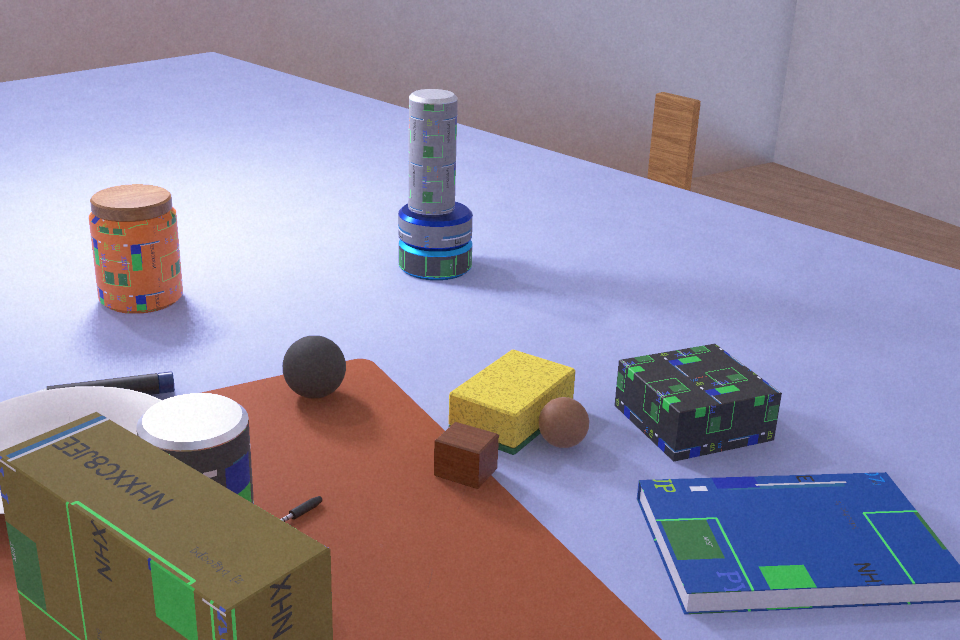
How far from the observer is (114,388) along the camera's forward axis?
3.183ft

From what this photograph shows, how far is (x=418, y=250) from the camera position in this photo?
1.263 meters

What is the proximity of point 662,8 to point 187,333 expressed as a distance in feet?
11.370

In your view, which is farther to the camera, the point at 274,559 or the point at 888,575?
the point at 888,575

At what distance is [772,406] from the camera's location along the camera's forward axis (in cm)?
95.8

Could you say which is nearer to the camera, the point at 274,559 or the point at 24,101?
the point at 274,559

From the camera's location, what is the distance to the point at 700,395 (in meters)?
0.946

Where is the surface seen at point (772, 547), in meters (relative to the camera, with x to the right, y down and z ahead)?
(0.209, 0.163, 0.804)

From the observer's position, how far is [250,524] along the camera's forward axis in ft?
1.651

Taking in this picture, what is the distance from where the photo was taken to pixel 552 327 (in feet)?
3.841

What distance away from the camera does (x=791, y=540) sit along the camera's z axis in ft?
2.666

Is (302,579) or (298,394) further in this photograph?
(298,394)

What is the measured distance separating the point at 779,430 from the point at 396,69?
289.8 cm

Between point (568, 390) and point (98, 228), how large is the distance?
504 mm

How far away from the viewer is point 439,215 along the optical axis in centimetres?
125.7

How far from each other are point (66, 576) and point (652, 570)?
1.382 feet

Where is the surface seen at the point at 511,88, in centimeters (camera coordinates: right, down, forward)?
(11.1, -81.9, 397.7)
